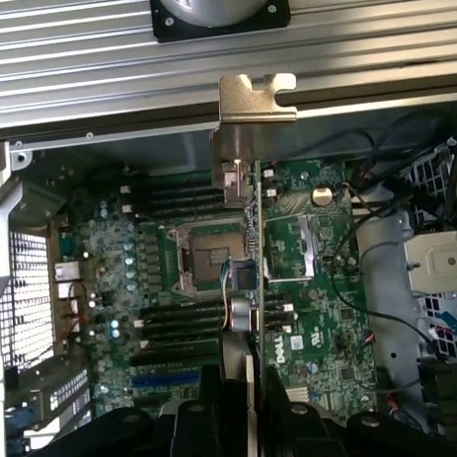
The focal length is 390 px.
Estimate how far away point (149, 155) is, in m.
0.337
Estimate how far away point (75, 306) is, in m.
0.387
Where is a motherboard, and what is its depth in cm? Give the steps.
Location: (154, 242)
Edge pixels: (69, 303), (362, 286)
Apparent size = sqrt((362 - 69)**2 + (303 - 286)**2) = 293 px
Actual size ~ 29.6 cm
Depth = focal length * actual size / apparent size = 390 * 29.6 / 293 = 39.4 cm
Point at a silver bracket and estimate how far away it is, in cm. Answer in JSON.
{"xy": [447, 262], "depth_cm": 31.1}
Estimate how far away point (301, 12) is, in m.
0.447
